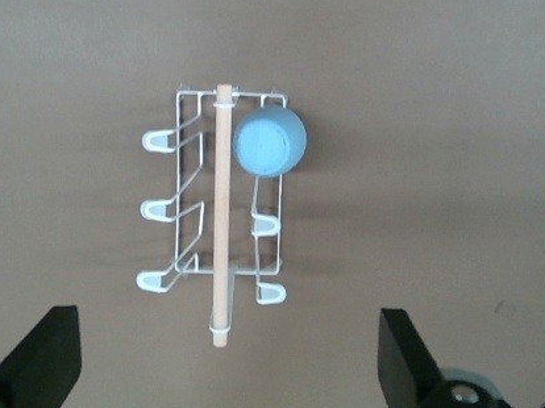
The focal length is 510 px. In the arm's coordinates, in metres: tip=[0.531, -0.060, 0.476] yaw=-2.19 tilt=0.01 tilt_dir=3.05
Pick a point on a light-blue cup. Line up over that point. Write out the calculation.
Light-blue cup: pixel (270, 144)
Going straight down, the gripper lands at: (250, 157)
Gap right in the image ~ 0.021 m
Gap up in the image ~ 0.032 m
Image right, in the arm's axes = (cos(yaw), sin(yaw)) = (cos(-2.19), sin(-2.19)) = (-0.580, -0.814)
Image up, in the arm's axes = (-sin(yaw), cos(yaw)) = (0.814, -0.580)
Move = gap right * image right + gap up * image up = 0.021 * (-0.580, -0.814) + 0.032 * (0.814, -0.580) = (0.014, -0.036) m
Goal = tip + move = (0.531, -0.060) + (0.014, -0.036) = (0.545, -0.096) m
Length of the move = sqrt(0.014**2 + (-0.036)**2) = 0.039 m
Lined up before the move (within 0.02 m)? 0.039 >= 0.02, so no
